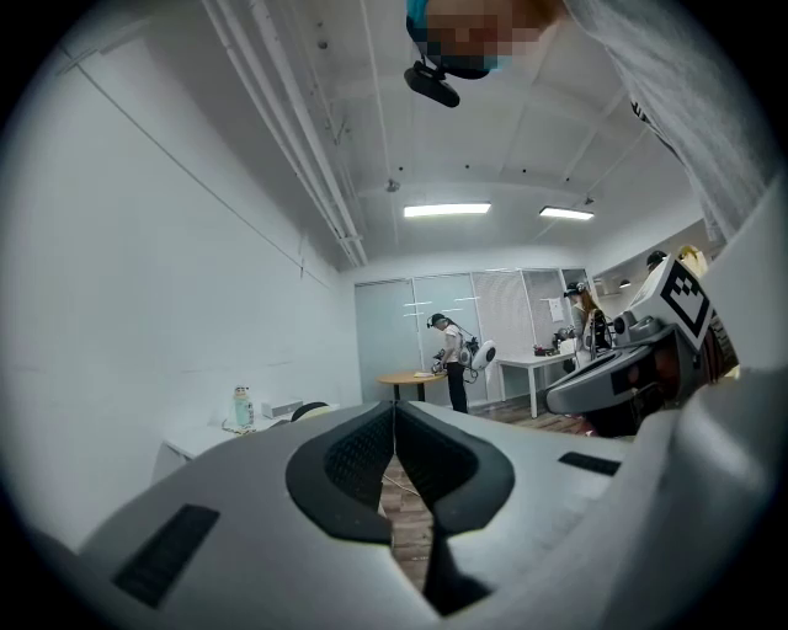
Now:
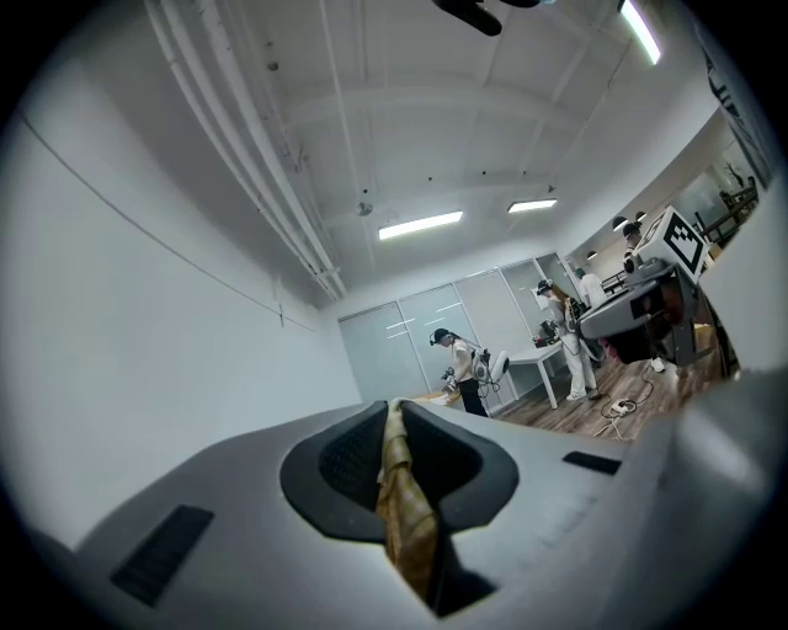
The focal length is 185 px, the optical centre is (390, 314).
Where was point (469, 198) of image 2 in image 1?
[501, 193]
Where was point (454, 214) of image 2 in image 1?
[482, 206]
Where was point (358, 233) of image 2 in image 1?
[386, 207]
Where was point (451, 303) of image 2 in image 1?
[468, 295]
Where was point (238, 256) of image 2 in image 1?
[272, 211]
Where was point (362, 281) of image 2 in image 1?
[384, 253]
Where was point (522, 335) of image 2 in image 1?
[528, 340]
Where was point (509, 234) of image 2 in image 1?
[537, 238]
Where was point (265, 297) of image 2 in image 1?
[290, 250]
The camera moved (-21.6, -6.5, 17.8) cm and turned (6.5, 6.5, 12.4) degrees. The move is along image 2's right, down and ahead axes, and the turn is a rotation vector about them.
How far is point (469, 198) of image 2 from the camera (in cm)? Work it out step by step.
Same point in image 1: (501, 193)
Lens distortion: too large to triangulate
Depth ≈ 289.3 cm
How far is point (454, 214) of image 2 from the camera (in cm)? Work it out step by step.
Same point in image 1: (482, 206)
Lens distortion: too large to triangulate
Depth ≈ 226.4 cm
